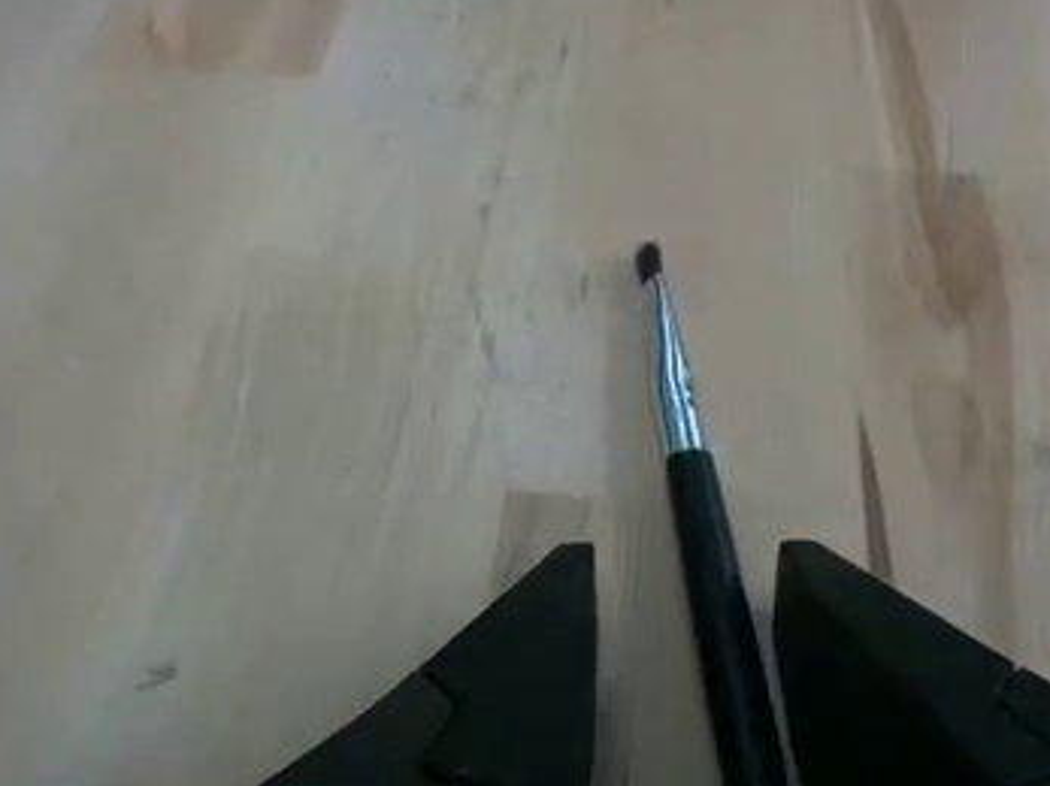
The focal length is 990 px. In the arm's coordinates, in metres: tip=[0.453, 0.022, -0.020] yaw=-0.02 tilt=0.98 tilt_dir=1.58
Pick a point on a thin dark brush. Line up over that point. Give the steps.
Thin dark brush: at (694, 512)
Where the gripper would land: (708, 597)
Offset right in the image ≈ -0.002 m
Offset up in the image ≈ 0.007 m
Image right, in the arm's axes = (cos(yaw), sin(yaw)) = (cos(-0.02), sin(-0.02)) = (1.000, -0.020)
Image up, in the arm's axes = (-sin(yaw), cos(yaw)) = (0.020, 1.000)
Move = offset right × image right + offset up × image up = -0.002 × (1.000, -0.020) + 0.007 × (0.020, 1.000) = (-0.002, 0.007) m
New position = tip + move = (0.453, 0.022) + (-0.002, 0.007) = (0.451, 0.029) m
Distance to move = √((-0.002)² + 0.007²) = 0.007 m
Lined up to begin with (within 0.02 m)? 0.007 < 0.02, so yes
